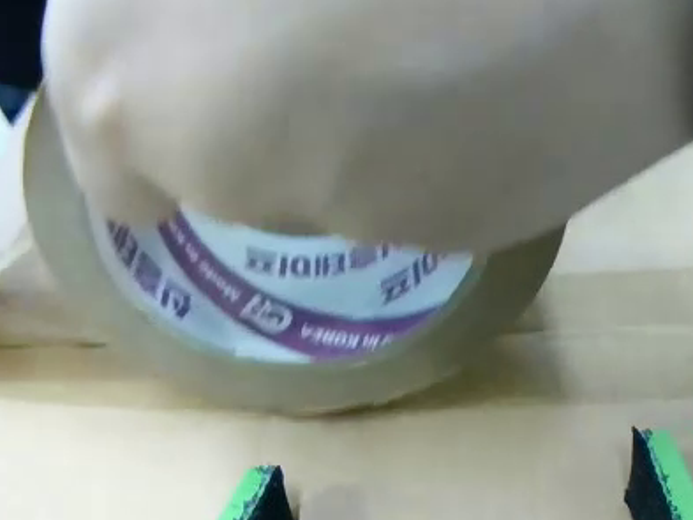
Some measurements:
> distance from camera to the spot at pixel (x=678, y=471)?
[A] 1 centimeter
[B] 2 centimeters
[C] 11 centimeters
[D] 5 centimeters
C
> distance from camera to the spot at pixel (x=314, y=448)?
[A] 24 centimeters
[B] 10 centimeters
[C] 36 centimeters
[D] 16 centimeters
D
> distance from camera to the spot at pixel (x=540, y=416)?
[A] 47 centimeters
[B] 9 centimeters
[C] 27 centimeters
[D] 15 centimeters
D
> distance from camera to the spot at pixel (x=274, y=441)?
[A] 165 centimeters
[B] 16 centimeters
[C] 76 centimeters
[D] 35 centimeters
B
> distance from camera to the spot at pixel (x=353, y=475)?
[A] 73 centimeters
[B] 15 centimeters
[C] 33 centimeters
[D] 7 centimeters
B
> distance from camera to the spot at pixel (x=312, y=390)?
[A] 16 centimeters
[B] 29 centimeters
A
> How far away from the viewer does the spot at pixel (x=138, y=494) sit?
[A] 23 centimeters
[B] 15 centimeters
B
